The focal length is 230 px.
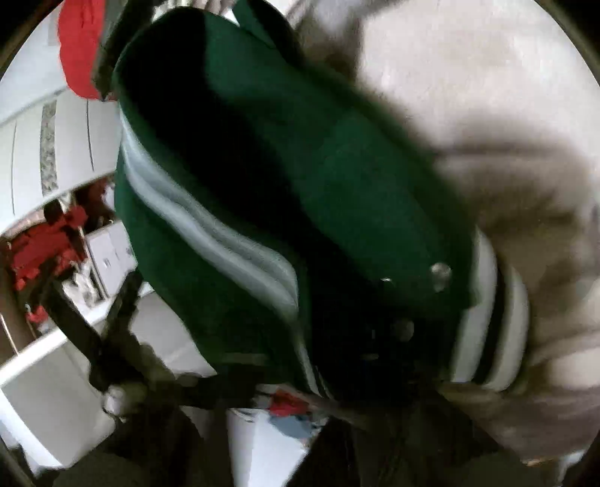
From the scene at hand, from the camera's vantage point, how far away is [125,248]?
148.8 centimetres

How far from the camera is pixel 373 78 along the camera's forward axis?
109mm

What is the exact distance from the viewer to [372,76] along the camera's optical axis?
10.9cm

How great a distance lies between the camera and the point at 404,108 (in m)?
0.108

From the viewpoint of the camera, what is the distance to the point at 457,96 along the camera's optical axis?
8.0 centimetres

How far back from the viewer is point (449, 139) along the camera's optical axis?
0.099 metres

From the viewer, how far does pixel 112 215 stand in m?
1.426

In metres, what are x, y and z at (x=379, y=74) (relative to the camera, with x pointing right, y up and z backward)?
(0.052, 0.113, -0.105)

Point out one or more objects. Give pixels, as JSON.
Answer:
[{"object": "green jacket", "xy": [337, 168]}]

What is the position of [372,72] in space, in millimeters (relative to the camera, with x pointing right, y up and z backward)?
(48, 116, -107)

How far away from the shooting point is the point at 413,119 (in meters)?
0.107
